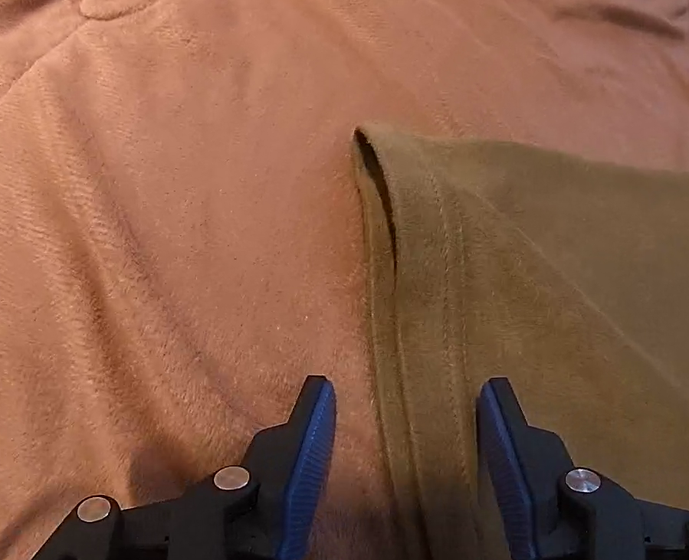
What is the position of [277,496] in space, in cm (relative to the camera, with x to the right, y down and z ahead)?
(-1.2, 3.7, 7.4)

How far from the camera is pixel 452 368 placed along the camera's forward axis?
11.5cm

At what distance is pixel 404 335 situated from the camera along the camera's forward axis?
0.385 ft

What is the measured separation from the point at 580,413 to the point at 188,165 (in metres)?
0.131

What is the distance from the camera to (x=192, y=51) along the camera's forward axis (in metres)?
0.150

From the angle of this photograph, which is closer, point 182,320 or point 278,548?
point 278,548

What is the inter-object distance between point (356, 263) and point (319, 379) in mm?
36

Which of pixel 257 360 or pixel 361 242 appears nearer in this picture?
pixel 257 360

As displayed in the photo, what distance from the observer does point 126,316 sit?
0.347 ft

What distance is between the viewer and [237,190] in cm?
12.9

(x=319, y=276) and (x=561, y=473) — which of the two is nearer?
(x=561, y=473)

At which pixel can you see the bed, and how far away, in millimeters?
[132,119], 132 millimeters

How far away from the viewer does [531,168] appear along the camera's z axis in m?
0.145

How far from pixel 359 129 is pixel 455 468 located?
0.101m

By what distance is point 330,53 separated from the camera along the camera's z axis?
0.166 meters

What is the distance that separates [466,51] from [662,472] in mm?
188

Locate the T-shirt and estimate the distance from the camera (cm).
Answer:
(668, 303), 13.9 cm

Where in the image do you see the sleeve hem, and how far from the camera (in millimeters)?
(400,273), 120 millimeters

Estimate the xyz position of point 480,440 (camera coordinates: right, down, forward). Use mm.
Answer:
(31, 38, 104)

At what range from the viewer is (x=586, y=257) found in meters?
0.136
